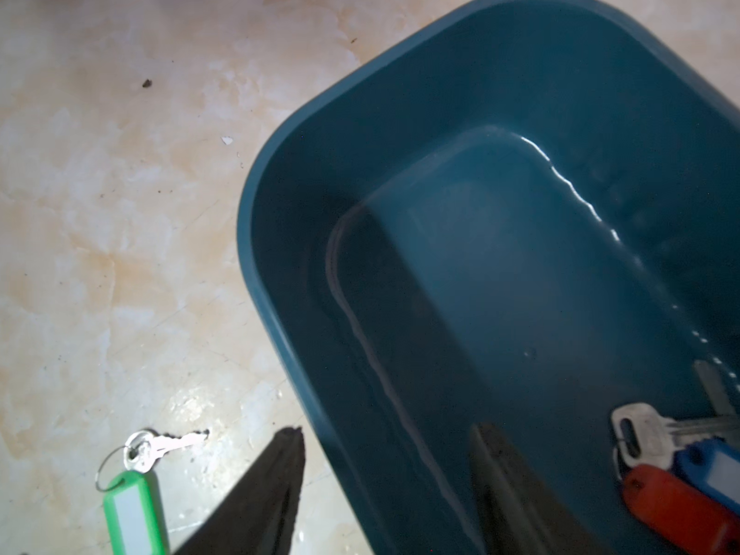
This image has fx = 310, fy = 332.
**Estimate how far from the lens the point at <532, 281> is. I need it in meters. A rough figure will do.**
0.16 m

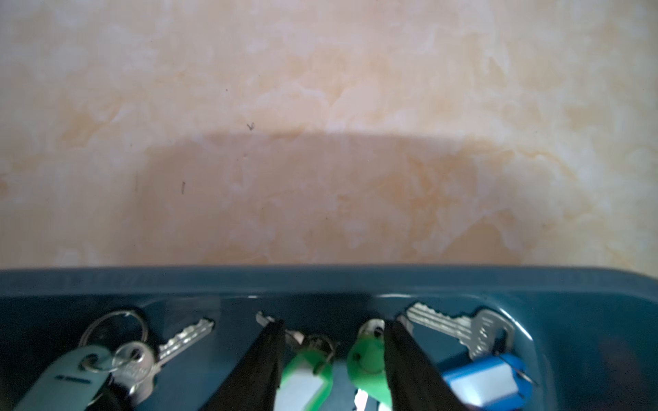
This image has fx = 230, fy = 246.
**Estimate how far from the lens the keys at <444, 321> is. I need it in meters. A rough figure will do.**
0.11 m

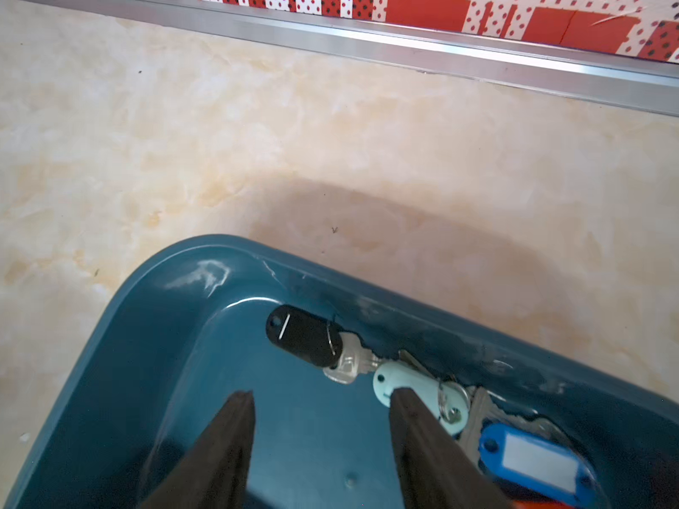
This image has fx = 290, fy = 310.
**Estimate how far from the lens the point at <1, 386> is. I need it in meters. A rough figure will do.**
0.18 m

